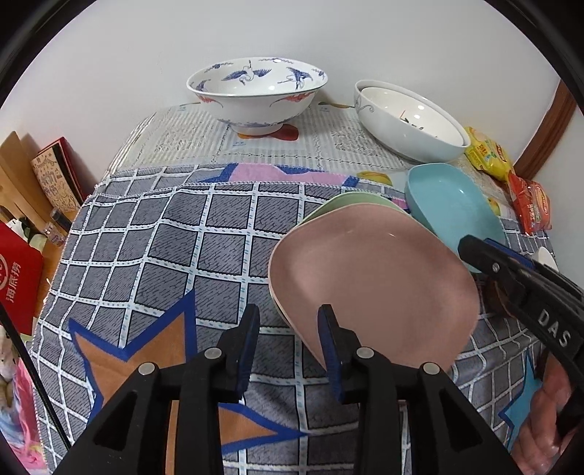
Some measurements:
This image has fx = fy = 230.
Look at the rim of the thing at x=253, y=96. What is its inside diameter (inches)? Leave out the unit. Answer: 6.6
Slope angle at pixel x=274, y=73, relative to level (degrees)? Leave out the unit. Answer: 71
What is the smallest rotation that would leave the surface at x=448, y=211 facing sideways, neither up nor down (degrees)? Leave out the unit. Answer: 81
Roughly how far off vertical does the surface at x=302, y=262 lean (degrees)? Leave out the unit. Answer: 64
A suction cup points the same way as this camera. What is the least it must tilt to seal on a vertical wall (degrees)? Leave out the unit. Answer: 55
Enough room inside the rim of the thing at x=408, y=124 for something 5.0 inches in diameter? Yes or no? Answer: Yes.
